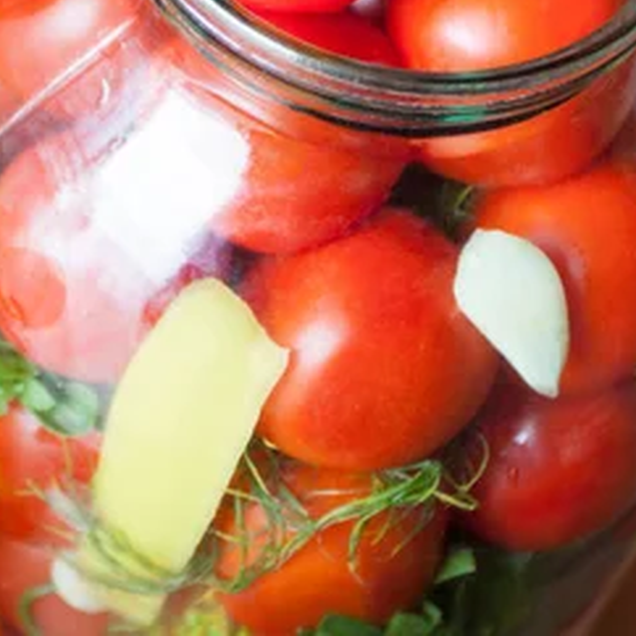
depth of the red tomato @ [369, 348]	42.7 centimeters
estimated width of the red tomato @ [369, 348]	3.9 centimeters
